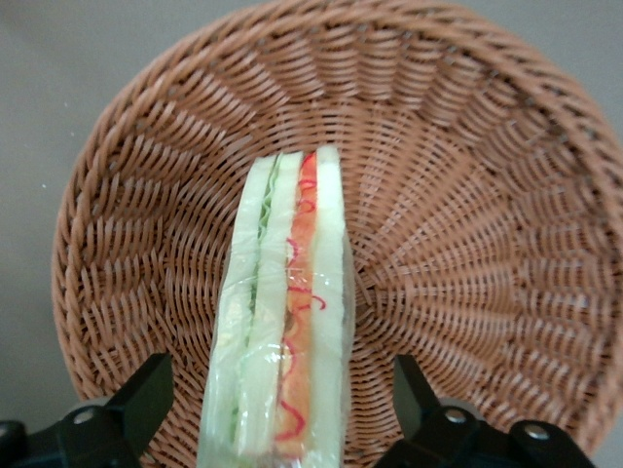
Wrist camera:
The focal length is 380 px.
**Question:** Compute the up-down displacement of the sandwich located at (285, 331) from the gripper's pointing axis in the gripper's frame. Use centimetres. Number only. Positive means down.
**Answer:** -2.3

